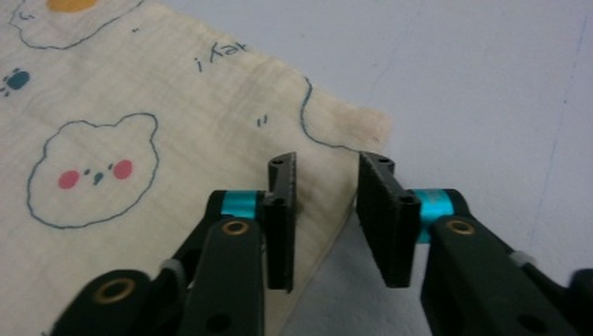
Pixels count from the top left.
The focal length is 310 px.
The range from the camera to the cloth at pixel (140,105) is 0.137 m.
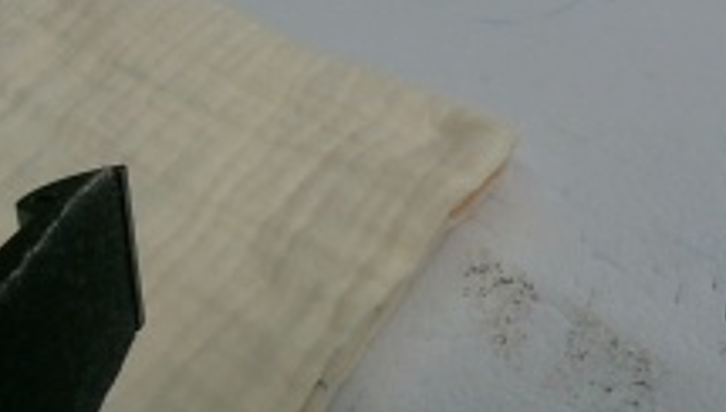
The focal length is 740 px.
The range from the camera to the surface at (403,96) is 0.218 m.
